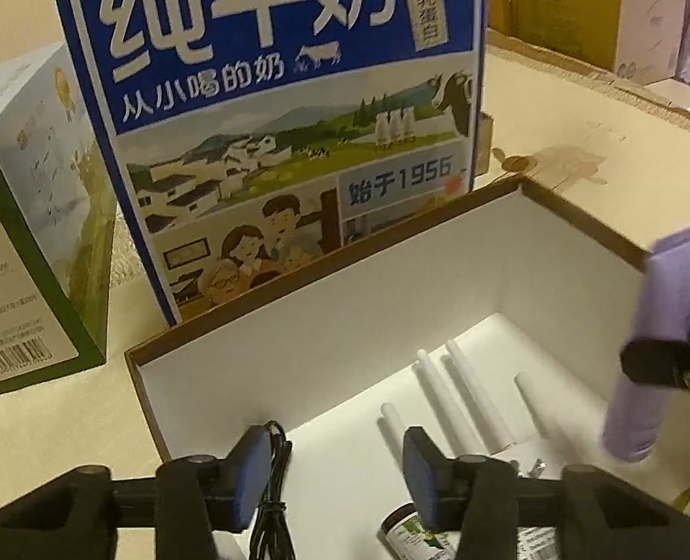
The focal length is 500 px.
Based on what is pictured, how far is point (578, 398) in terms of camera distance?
29.7 cm

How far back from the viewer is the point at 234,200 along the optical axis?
257 millimetres

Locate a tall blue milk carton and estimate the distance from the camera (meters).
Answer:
[278, 85], 0.231 meters

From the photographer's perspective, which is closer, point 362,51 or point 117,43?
point 117,43

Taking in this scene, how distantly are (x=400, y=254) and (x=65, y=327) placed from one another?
24.0 centimetres

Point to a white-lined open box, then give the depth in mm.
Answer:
(325, 333), 263 mm

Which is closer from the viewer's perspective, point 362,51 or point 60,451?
point 362,51

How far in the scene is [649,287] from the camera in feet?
0.528

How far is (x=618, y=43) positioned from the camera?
2.507 ft

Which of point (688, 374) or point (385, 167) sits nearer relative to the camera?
point (688, 374)

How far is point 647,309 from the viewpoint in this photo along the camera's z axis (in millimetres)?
164

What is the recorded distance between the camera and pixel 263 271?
11.64 inches

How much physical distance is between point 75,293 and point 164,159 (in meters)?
0.160

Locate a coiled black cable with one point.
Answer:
(271, 513)

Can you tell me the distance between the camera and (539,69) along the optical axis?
2.561 feet

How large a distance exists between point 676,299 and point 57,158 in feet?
1.343

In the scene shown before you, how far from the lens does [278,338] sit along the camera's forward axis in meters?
0.245

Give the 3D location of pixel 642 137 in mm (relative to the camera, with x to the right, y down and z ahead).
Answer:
(417, -206, 592)

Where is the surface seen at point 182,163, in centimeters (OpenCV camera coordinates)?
(-7.9, -5.8, 23.1)

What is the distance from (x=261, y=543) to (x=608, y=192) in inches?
18.94

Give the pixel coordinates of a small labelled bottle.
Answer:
(412, 540)
